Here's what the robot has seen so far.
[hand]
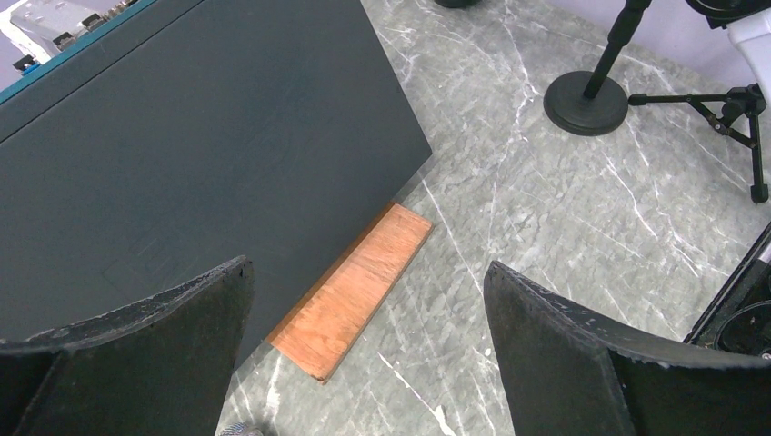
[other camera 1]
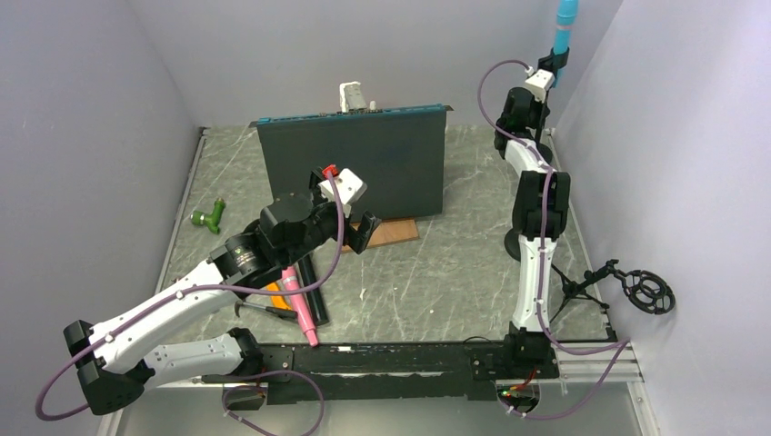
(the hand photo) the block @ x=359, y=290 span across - 7.0 cm
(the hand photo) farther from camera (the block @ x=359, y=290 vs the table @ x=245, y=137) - The block
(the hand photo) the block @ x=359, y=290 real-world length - 21.8 cm
